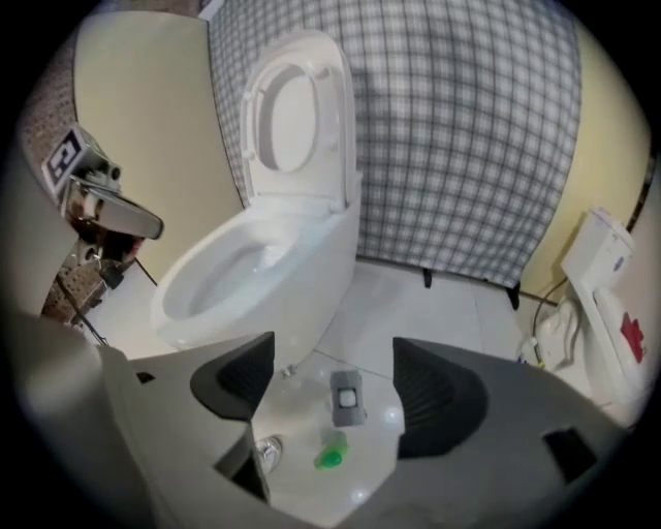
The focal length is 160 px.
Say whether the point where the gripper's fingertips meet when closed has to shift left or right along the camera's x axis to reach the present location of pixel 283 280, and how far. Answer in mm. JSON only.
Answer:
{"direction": "left", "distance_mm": 76}

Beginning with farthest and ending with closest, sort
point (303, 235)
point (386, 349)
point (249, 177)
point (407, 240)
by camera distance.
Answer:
point (407, 240), point (386, 349), point (249, 177), point (303, 235)

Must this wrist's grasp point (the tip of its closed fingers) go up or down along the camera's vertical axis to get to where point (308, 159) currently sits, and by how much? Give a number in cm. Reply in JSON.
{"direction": "up", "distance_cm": 32.6}

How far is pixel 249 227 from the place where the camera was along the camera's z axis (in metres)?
0.47

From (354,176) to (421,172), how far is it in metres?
0.32

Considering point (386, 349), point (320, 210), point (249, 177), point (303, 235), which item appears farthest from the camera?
point (386, 349)

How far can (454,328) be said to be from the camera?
547mm

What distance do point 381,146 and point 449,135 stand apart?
24.8 centimetres

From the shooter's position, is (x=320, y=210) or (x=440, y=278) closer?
(x=320, y=210)

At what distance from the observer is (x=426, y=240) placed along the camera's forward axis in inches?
25.85

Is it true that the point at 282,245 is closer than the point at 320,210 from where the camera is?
No

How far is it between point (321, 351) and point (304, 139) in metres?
0.73

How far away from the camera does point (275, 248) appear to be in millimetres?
528

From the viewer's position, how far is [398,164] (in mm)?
510

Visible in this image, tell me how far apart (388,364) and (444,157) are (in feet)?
2.55

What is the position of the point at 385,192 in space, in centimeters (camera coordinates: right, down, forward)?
(22.5, -29.3, 60.2)

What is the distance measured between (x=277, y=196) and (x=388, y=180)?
43.3cm

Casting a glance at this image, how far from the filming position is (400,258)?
2.552 feet

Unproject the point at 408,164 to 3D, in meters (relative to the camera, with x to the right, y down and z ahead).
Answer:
(0.287, -0.368, 0.494)

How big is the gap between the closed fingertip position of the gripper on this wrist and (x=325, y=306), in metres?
0.41

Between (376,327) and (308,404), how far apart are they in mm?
393

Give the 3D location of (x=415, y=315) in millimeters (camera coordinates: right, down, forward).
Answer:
(370, 235, 622)

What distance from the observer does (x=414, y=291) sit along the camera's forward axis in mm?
711

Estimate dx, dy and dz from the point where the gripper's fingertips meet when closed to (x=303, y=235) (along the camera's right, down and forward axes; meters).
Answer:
(-0.061, -0.118, 0.251)

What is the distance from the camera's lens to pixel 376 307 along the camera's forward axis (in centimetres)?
67.7

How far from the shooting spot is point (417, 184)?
52.6 cm
